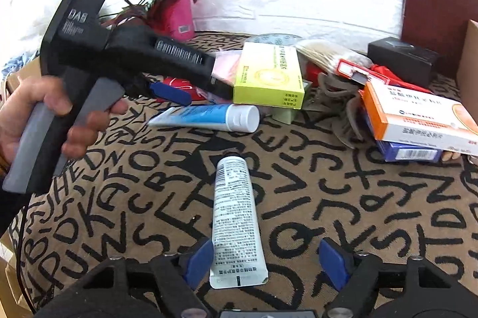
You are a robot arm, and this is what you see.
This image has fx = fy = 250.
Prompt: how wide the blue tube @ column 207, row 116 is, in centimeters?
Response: 2.5cm.

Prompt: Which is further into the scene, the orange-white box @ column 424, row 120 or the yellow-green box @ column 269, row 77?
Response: The yellow-green box.

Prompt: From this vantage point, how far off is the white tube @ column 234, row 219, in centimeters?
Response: 16.7cm.

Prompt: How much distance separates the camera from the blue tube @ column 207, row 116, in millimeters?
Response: 243mm.

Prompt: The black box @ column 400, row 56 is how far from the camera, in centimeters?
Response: 27.7cm.

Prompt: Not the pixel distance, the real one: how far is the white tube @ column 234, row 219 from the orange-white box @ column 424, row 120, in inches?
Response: 6.5in.

